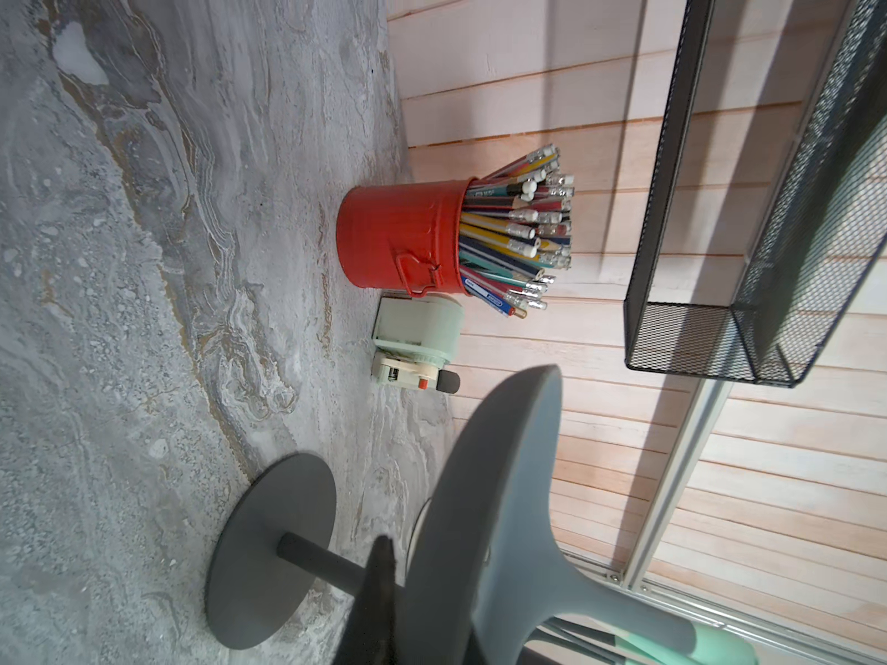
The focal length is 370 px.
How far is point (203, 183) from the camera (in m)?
0.215
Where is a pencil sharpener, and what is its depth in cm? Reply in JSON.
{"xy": [419, 324], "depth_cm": 37.6}
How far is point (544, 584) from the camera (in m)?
0.144
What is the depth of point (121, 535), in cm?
19.6
